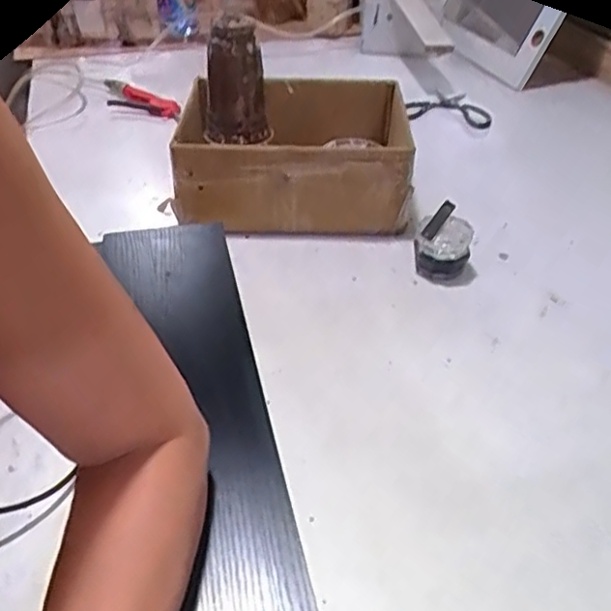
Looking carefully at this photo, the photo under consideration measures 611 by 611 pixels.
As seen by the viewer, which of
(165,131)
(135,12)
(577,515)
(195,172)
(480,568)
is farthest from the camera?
(135,12)

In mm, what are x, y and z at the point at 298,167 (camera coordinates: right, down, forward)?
(-10, -182, 849)

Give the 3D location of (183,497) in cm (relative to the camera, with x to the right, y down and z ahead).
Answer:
(-6.7, 10.4, 35.0)

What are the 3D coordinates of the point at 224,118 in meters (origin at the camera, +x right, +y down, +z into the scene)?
(-0.113, -0.263, 0.903)

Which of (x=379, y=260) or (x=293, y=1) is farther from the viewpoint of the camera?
(x=293, y=1)

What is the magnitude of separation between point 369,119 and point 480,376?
1.953 ft

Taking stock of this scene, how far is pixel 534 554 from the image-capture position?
521 millimetres

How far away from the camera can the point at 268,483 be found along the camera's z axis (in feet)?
1.372

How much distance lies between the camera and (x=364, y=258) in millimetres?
877

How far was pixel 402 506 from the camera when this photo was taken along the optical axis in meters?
0.548

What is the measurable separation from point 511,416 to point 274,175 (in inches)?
16.89

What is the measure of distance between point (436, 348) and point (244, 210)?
0.330 m

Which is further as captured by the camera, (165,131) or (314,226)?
(165,131)

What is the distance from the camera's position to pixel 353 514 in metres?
0.536

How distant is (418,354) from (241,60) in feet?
1.537

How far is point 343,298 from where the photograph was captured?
793 millimetres

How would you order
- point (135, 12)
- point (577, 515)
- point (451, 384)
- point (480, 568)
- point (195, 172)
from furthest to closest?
1. point (135, 12)
2. point (195, 172)
3. point (451, 384)
4. point (577, 515)
5. point (480, 568)

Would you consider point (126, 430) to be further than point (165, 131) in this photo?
No

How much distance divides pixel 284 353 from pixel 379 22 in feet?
4.555

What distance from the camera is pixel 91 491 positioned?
34.5cm

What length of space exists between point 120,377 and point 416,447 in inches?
14.13

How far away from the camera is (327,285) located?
0.816 meters

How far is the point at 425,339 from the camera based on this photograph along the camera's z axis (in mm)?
734
